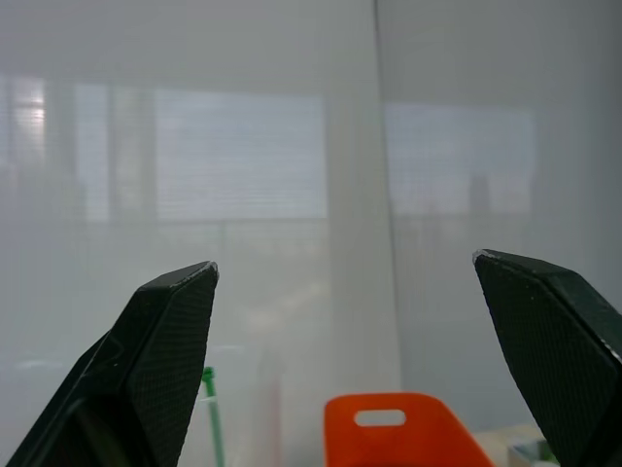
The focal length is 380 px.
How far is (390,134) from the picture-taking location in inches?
30.83

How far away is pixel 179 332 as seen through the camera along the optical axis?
0.076m

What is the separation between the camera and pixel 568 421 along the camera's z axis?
6.7cm

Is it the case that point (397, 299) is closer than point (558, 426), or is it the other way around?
point (558, 426)

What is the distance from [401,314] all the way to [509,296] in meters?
0.706

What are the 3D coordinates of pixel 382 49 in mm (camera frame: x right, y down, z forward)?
(151, -375, 788)

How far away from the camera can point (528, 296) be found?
3.03 inches

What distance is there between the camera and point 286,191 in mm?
720

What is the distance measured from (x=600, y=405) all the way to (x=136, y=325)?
3.03 inches

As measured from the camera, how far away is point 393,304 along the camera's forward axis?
758 millimetres

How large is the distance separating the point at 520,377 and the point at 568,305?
24 millimetres

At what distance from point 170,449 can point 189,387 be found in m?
0.012

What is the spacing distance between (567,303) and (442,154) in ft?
2.615

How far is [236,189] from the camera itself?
2.284ft

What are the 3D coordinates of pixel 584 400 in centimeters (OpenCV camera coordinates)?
(4.5, 2.8, 6.3)

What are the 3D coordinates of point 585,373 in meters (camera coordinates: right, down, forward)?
(0.045, 0.023, 0.062)

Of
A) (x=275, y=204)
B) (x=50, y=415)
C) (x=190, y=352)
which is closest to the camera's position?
(x=50, y=415)

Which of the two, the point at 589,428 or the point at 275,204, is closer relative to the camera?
the point at 589,428

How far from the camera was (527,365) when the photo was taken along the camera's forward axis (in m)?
0.078

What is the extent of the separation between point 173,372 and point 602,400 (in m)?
0.073

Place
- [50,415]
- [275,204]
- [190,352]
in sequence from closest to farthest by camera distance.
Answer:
[50,415] → [190,352] → [275,204]

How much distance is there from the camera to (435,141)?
806 millimetres

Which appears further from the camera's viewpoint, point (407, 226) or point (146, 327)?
point (407, 226)
